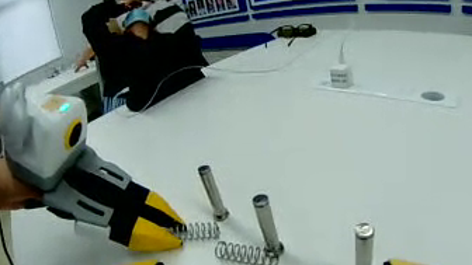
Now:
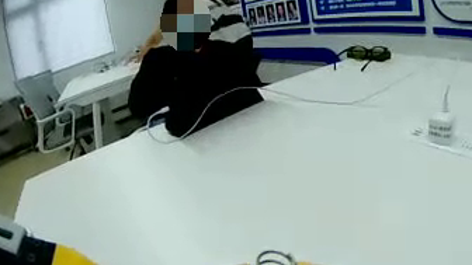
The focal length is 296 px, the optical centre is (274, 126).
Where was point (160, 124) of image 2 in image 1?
[123, 103]
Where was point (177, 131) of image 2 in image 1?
[136, 107]
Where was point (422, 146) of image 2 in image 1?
[325, 91]
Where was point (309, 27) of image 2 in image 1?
[247, 14]
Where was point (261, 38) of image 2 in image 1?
[203, 29]
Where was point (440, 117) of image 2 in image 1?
[338, 67]
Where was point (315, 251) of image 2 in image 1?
[241, 157]
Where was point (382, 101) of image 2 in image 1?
[301, 66]
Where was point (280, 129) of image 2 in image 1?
[218, 94]
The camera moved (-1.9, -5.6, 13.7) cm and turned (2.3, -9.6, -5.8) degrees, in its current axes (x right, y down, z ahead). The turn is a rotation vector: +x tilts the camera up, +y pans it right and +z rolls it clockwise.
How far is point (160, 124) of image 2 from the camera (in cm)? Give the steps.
In image 1: (123, 103)
Lens distortion: too large to triangulate
Depth by eye: about 65.8 cm
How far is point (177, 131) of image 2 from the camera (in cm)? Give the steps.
In image 1: (136, 107)
Lens distortion: too large to triangulate
Depth by eye: about 56.6 cm
